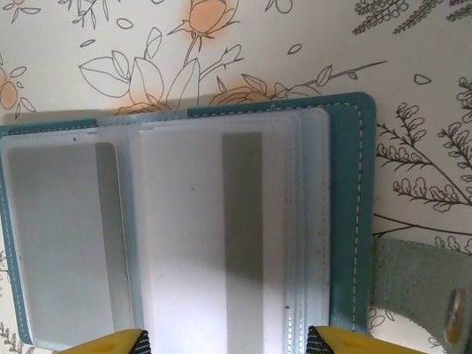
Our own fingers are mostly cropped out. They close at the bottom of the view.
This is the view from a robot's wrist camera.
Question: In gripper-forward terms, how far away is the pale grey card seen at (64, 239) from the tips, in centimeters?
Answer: Approx. 5.2 cm.

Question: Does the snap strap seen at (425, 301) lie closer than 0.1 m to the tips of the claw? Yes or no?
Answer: Yes.

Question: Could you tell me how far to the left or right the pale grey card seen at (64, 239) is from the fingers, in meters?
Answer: 0.065 m to the left.

